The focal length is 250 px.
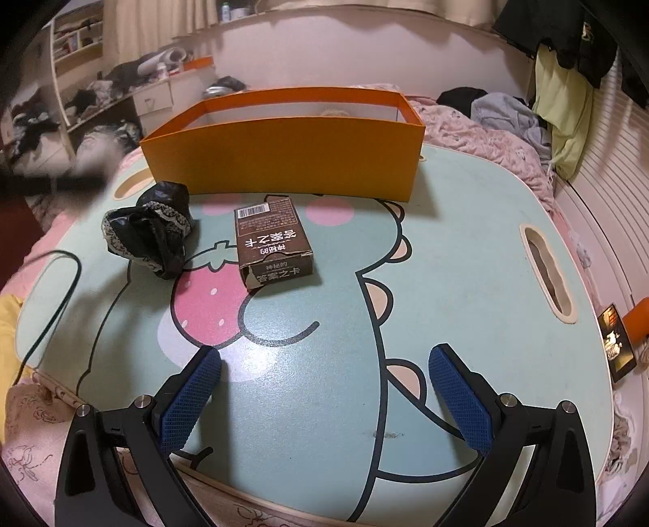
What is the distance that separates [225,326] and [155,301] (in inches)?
2.17

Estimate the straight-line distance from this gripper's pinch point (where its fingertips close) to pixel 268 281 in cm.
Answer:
4.7

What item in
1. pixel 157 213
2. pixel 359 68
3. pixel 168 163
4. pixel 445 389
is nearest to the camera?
pixel 445 389

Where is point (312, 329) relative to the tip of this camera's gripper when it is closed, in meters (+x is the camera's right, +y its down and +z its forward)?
(-0.006, -0.007, 0.001)

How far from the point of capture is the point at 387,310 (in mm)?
139

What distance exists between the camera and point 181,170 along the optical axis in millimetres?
184

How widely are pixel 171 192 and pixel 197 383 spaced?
0.427ft

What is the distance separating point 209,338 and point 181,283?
4.7 cm

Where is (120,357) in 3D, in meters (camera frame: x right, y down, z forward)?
(-0.121, 0.050, 0.106)

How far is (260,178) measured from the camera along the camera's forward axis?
193 millimetres

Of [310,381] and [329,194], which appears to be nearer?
[310,381]

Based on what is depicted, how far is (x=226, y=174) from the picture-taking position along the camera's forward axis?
18.9cm

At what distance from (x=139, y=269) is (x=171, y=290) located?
42mm

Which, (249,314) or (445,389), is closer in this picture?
(445,389)

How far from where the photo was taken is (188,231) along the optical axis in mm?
159

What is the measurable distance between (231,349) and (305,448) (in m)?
0.062

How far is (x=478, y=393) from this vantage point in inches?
2.63

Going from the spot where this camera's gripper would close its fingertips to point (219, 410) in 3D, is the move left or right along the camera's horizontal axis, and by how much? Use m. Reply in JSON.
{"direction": "left", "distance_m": 0.050}

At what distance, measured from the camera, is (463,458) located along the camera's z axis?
82mm

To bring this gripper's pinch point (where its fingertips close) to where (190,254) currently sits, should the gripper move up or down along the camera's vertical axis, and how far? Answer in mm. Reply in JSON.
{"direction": "up", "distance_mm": 50}

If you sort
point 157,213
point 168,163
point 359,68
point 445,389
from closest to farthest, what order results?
point 445,389 → point 157,213 → point 168,163 → point 359,68

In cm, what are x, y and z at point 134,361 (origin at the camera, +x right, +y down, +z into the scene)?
(-10.9, 5.1, 10.6)

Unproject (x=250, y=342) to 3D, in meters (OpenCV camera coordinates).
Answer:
(-0.038, 0.036, 0.123)

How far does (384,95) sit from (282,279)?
240 mm

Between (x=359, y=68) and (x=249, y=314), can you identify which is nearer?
(x=249, y=314)

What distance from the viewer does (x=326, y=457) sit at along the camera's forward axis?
0.294 ft

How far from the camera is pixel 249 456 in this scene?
0.283ft
